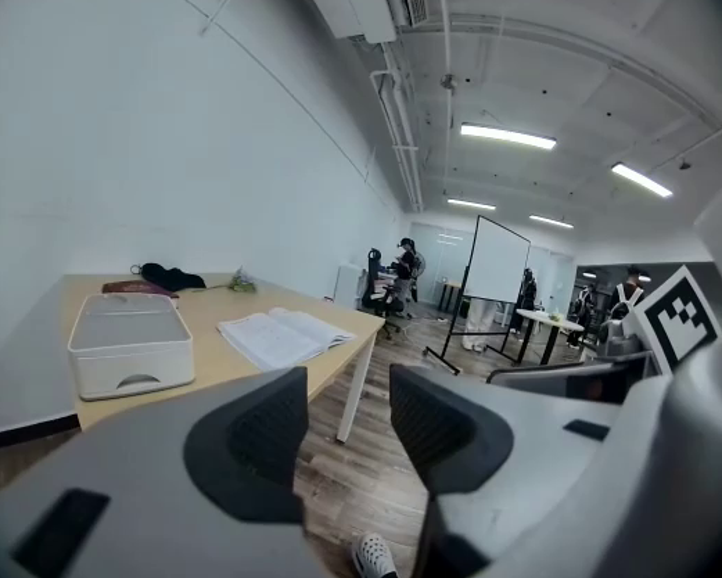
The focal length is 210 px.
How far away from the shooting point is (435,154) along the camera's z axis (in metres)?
4.41

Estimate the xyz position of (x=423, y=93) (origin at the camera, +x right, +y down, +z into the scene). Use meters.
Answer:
(1.033, -2.997, 2.395)

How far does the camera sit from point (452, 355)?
282.7cm

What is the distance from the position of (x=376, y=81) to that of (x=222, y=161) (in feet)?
6.20

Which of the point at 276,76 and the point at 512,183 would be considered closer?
the point at 276,76

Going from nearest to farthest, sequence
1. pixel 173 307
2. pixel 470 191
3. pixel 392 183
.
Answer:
pixel 173 307 → pixel 392 183 → pixel 470 191

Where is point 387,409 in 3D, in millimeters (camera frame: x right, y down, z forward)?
(197, 882, 1439)

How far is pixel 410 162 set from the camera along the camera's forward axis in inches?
135.23

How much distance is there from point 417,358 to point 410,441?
256.9cm

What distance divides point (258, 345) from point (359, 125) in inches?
119.64

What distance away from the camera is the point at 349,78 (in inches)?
70.99

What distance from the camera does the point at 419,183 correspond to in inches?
168.67

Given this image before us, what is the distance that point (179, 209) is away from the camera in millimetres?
796

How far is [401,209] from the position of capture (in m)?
5.67

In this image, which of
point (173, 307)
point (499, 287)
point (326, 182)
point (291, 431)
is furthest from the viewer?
point (499, 287)

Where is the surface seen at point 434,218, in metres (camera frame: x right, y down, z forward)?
(2.094, -1.962, 5.547)

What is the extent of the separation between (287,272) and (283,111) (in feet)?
4.44

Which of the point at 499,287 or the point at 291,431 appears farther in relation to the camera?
the point at 499,287

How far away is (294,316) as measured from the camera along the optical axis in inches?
27.45

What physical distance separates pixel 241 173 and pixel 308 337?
1.16 meters

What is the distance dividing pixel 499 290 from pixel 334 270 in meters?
2.19

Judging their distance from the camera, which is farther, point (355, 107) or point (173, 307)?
point (355, 107)

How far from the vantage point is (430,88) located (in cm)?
226.1
